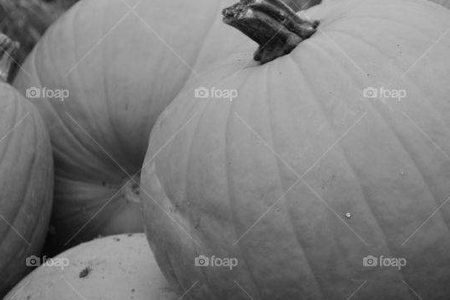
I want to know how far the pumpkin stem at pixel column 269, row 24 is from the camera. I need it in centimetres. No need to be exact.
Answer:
92 centimetres
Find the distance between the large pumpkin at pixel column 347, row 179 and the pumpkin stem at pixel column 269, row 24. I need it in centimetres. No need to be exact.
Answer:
13 centimetres
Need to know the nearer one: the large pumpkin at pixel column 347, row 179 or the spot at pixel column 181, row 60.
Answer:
the large pumpkin at pixel column 347, row 179
